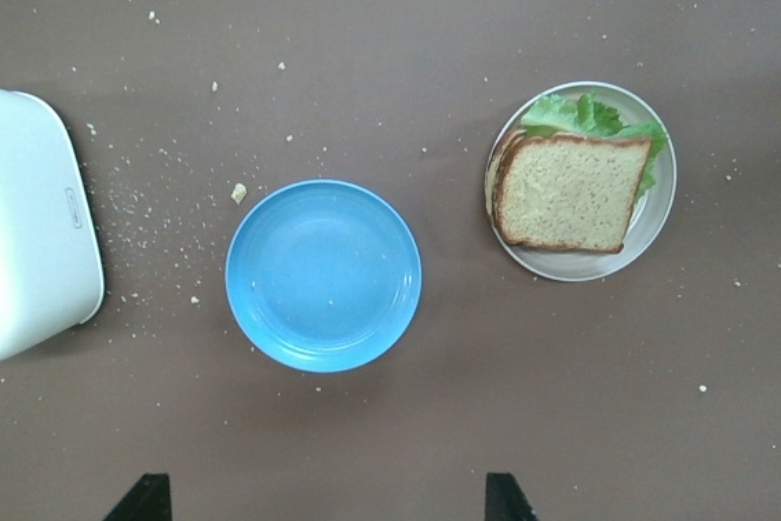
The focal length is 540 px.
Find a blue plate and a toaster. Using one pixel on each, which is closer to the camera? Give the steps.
Blue plate: at (324, 259), depth ≈ 55.4 cm
Toaster: at (8, 250), depth ≈ 39.5 cm
Compare the depths: 39.5 < 55.4
Closer to the camera: toaster
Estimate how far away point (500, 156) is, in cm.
51.0
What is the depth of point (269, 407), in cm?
58.8
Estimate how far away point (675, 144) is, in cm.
55.3
